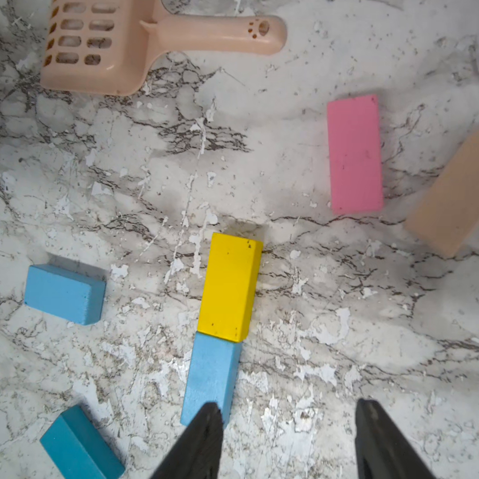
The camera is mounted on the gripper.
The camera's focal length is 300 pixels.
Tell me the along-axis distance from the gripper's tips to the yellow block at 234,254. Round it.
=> About 0.10 m
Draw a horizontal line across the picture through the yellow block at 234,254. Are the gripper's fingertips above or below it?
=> Below
